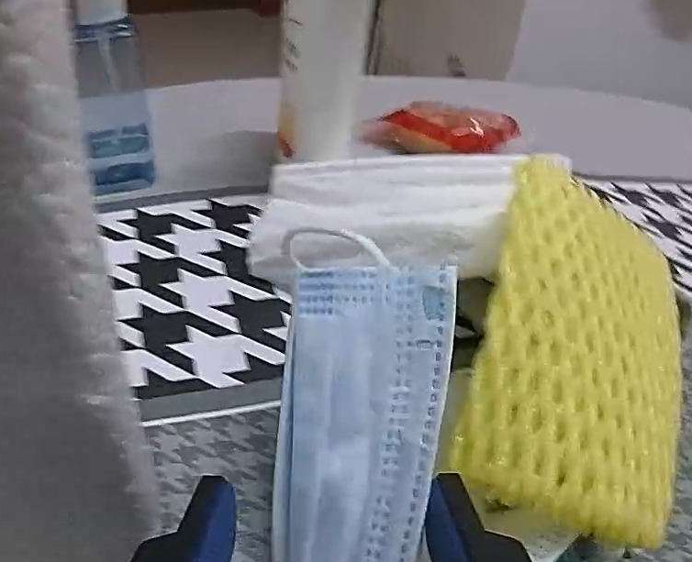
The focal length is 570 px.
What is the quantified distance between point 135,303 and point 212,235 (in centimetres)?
5.4

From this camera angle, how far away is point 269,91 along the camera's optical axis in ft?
1.268

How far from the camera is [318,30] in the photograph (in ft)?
0.681

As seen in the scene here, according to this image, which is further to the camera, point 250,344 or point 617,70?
point 617,70

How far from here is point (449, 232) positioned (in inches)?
7.77

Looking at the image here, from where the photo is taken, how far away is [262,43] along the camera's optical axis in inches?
110.73

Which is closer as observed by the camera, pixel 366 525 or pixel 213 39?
pixel 366 525

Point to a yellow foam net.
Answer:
(577, 385)

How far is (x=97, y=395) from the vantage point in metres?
0.094

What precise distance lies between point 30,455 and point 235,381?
10.1 cm

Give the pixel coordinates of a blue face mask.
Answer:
(362, 440)

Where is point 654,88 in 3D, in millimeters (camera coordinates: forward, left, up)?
(1392, -885, 577)

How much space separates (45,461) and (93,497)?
0.017 metres

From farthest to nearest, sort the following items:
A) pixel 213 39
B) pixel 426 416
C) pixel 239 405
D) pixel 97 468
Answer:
pixel 213 39
pixel 239 405
pixel 426 416
pixel 97 468

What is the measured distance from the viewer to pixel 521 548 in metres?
0.086

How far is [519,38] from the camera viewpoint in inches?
47.36

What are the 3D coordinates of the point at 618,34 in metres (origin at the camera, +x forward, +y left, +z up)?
(1.246, -0.701, 0.656)

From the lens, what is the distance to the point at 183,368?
19.4cm

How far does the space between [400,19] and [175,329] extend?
1.821 meters
